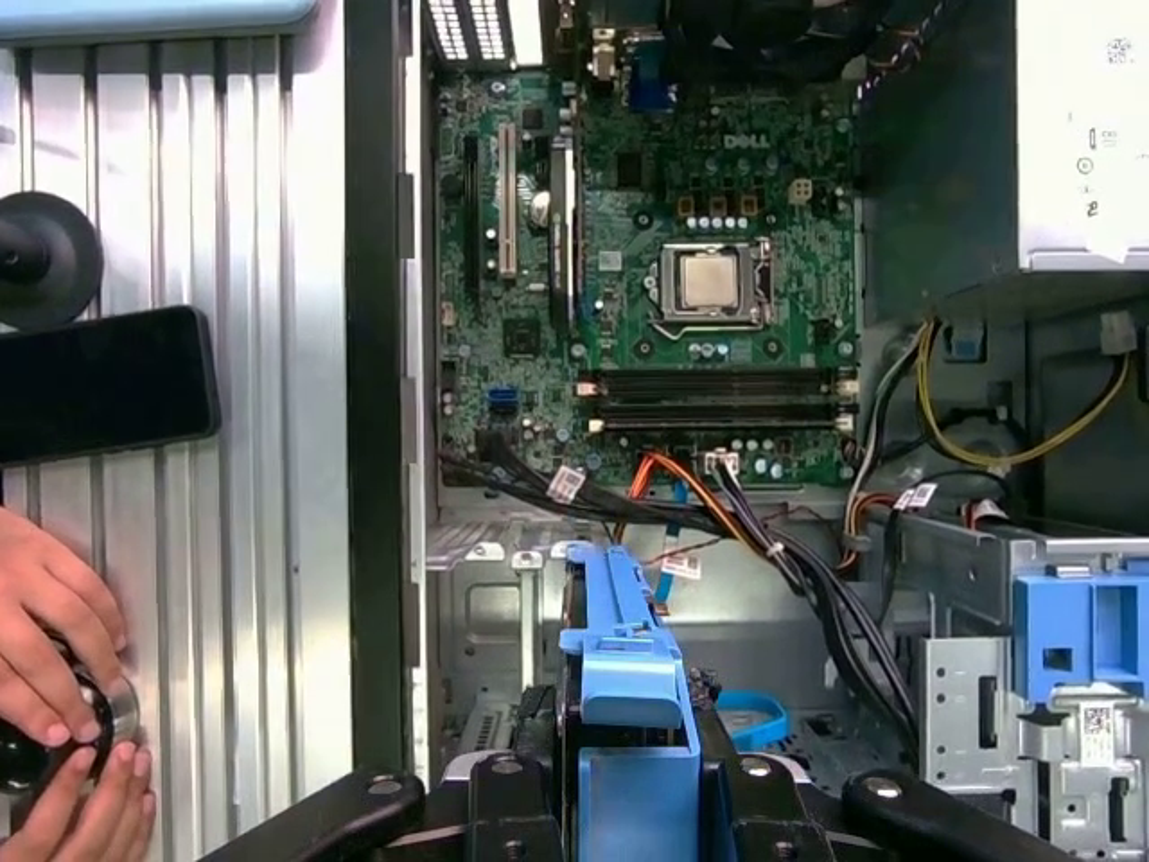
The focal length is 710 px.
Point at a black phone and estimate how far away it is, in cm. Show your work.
Position in the image: (114, 385)
Opposite edges: (93, 320), (112, 451)
Apparent span = sqrt((112 - 93)^2 + (451 - 320)^2) = 132 px
Real span: about 7.9 cm
Distance = focal length * real span / apparent span = 710 * 7.9 / 132 = 42.5 cm
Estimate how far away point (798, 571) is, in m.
0.356
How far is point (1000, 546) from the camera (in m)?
0.279
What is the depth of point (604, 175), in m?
0.414
